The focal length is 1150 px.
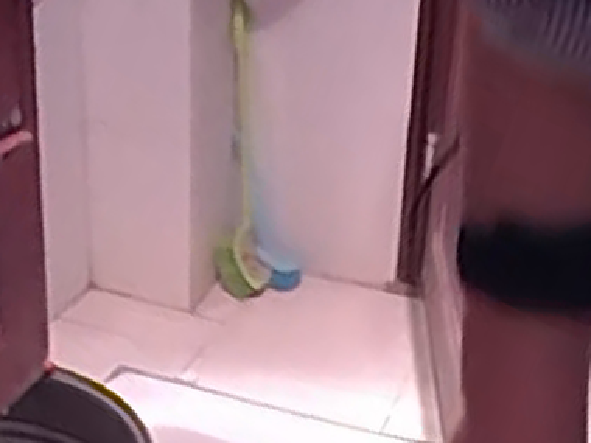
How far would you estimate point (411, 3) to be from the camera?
1.77 meters

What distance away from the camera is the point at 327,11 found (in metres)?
1.76

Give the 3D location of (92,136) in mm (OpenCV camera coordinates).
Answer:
(-309, -129, 1758)

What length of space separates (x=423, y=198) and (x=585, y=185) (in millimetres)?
1402

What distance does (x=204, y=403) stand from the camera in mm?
1625

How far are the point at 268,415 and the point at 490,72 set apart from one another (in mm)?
1201

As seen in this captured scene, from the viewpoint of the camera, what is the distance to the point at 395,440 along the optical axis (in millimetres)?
1573

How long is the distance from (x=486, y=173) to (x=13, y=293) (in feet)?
1.18

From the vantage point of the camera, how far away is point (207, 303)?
182.9cm

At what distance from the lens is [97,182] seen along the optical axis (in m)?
1.77

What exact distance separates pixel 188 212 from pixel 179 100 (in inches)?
7.18

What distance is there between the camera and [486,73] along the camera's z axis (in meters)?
0.46

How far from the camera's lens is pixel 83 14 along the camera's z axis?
5.538 feet

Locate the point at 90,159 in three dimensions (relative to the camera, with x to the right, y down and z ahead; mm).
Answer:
(-313, -94, 1765)

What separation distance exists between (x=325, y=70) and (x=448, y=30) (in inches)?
7.92

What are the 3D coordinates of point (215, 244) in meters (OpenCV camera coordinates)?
(-0.129, 0.038, 1.854)

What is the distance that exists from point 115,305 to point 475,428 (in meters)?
1.33

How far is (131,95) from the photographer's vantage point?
69.29 inches
